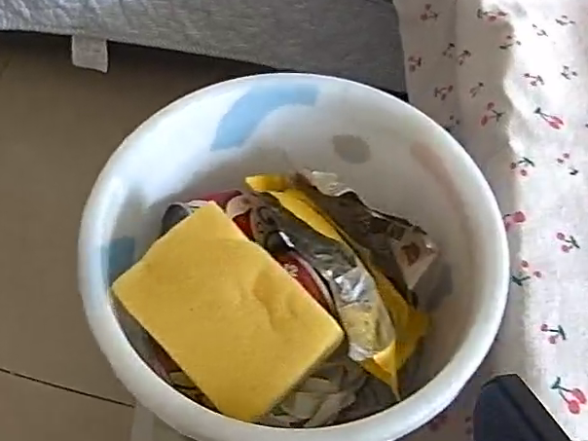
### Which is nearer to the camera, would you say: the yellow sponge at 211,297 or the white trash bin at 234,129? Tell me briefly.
The yellow sponge is closer.

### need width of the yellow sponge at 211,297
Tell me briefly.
Just about 5.7 centimetres.

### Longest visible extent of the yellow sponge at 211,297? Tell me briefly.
My estimate is 8.3 centimetres.

